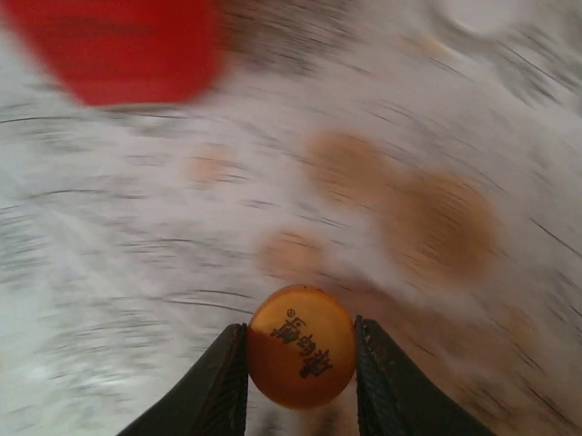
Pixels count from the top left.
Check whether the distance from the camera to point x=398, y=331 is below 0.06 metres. no
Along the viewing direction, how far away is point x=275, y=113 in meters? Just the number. 0.137
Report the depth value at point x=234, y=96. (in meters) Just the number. 0.137
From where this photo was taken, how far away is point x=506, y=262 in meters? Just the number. 0.129
